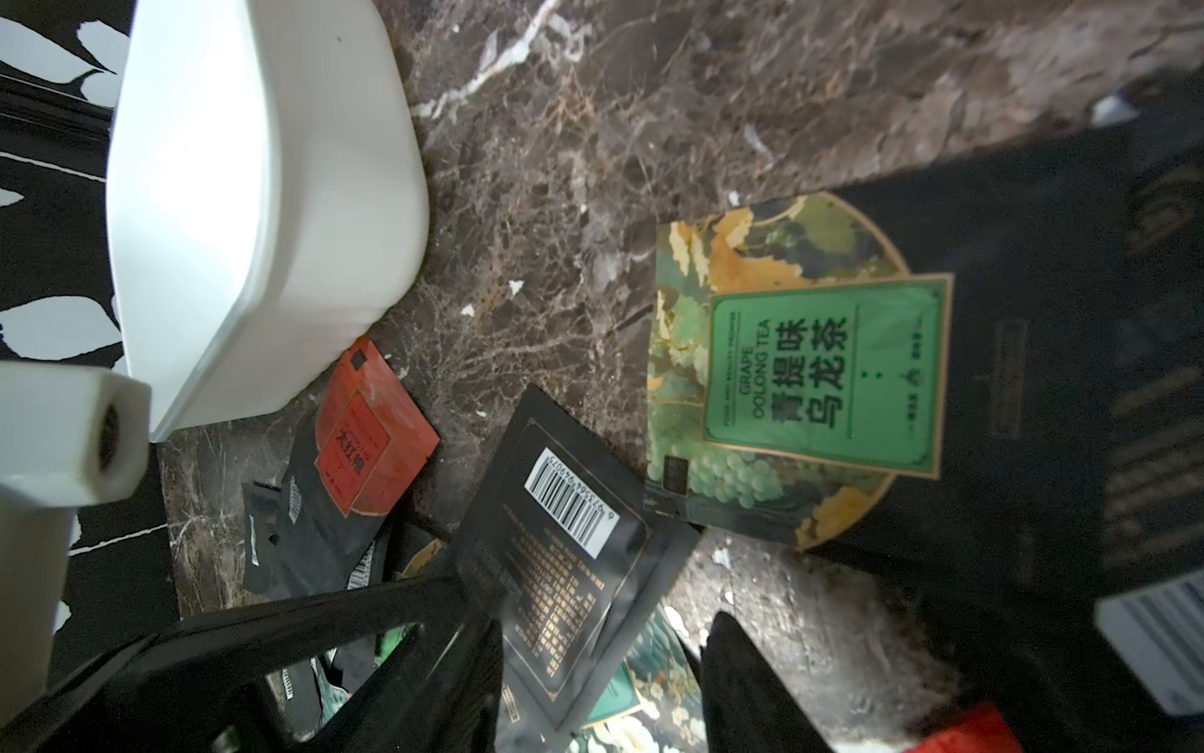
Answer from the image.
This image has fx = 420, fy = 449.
[INFO] length estimate for the barcode located at (587,519): 3.7 cm
